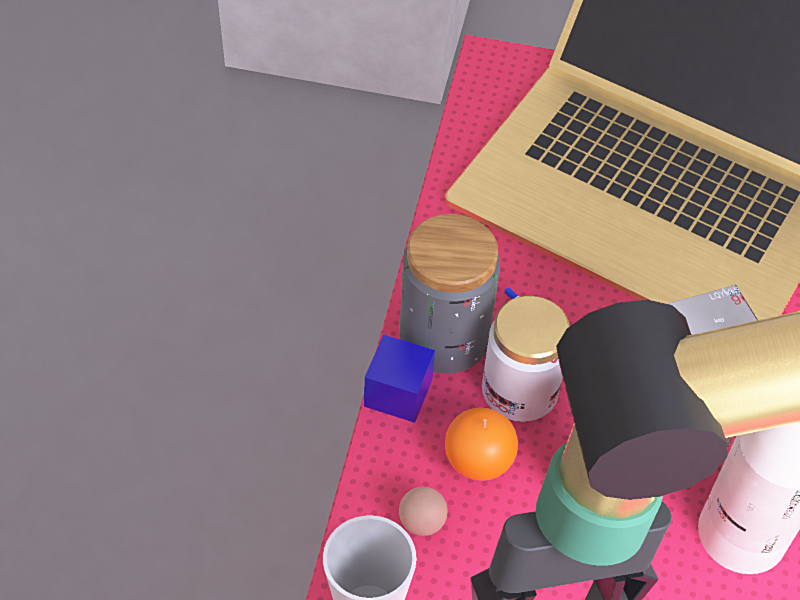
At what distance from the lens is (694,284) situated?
126.3 centimetres

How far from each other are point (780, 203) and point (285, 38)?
1194 millimetres

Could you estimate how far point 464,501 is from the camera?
3.704ft

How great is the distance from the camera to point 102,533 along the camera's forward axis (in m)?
1.828

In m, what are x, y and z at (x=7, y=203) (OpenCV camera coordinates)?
(-0.659, -0.162, 2.182)

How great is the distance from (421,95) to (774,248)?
114.1cm

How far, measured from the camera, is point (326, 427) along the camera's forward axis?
6.367ft

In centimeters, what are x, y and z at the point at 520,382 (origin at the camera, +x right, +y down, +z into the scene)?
(10.4, 7.1, 112.2)

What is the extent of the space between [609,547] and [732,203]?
0.642 meters

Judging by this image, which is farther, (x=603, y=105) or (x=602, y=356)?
(x=603, y=105)

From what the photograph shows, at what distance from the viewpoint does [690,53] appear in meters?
1.371

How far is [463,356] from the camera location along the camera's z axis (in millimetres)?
1182

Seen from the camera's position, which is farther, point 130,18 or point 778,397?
point 130,18

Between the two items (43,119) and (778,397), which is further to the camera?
(43,119)

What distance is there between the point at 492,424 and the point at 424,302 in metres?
0.120

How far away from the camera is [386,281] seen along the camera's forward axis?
210.6 centimetres

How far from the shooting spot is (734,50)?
1.351m
